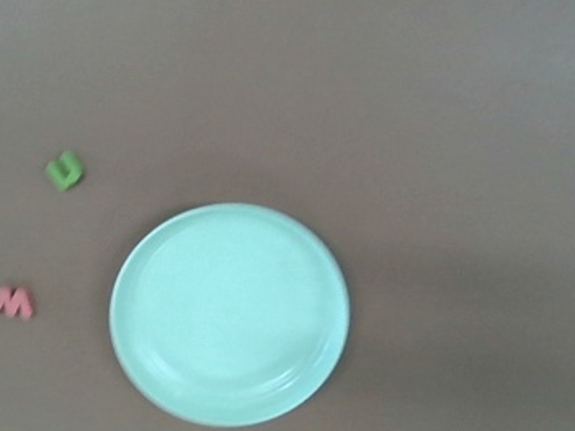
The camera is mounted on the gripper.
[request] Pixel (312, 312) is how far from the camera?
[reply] 54.2 cm
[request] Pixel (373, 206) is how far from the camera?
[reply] 53.8 cm
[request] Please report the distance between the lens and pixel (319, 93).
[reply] 51.6 cm
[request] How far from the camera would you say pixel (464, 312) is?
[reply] 56.4 cm
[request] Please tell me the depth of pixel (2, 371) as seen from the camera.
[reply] 54.2 cm
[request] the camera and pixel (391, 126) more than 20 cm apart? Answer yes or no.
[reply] yes
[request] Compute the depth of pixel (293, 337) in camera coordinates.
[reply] 54.8 cm
